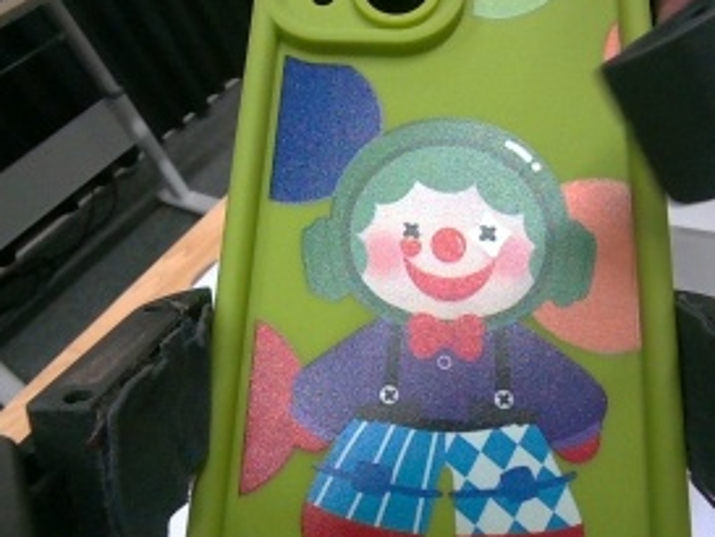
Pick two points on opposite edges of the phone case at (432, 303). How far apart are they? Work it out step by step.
Real size ≈ 6.8 cm
Edge pixels: (218, 303), (671, 303)
Apparent size = 671 - 218 = 453 px
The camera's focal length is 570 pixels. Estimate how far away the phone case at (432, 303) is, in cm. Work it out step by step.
Distance = focal length · real size / apparent size = 570 · 6.8 / 453 = 8.6 cm
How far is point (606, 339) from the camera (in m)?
0.08
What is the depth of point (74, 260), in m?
1.86
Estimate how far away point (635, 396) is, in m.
0.08
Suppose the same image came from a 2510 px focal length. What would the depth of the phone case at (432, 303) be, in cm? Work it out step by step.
Distance = focal length · real size / apparent size = 2510 · 6.8 / 453 = 37.7 cm
